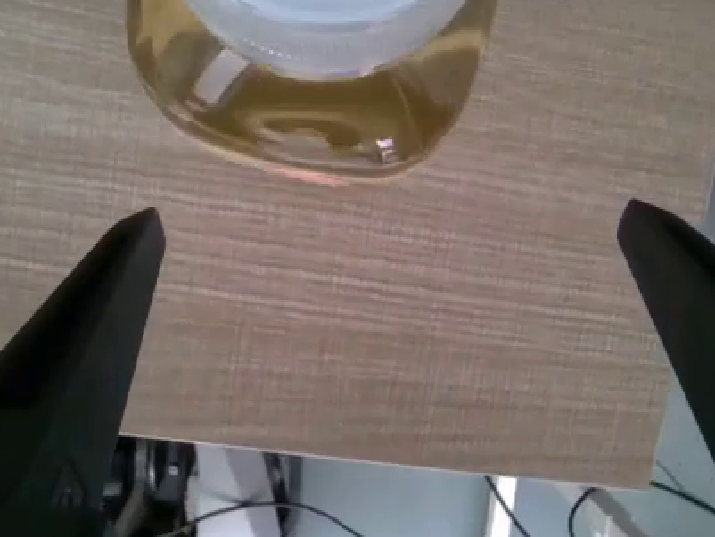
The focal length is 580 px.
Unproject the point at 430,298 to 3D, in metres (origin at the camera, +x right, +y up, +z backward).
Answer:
(0.031, -0.013, -0.251)

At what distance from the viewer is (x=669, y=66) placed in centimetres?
25.2

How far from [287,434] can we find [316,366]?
32mm

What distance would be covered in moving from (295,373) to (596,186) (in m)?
0.153

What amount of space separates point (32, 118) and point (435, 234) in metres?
0.169

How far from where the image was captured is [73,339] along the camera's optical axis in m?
0.087

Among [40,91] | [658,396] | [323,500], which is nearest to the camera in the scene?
[40,91]

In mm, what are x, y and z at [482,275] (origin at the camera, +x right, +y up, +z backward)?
(53, -3, -253)

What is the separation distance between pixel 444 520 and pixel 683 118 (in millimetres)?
910

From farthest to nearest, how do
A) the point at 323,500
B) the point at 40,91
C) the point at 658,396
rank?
the point at 323,500 → the point at 658,396 → the point at 40,91

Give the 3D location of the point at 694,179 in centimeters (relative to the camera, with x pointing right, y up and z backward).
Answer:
(15.1, 4.0, -26.4)

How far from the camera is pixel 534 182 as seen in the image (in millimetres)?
250

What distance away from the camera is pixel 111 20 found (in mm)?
222

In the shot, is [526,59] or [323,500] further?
[323,500]

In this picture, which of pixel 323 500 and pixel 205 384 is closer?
pixel 205 384

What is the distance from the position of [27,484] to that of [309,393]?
18.6 cm

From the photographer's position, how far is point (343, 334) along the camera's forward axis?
0.249 m

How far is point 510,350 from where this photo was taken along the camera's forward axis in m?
0.259

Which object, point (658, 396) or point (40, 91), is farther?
point (658, 396)

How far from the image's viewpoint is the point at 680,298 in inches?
4.23

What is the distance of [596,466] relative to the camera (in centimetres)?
27.5

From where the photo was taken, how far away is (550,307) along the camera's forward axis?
0.259 metres
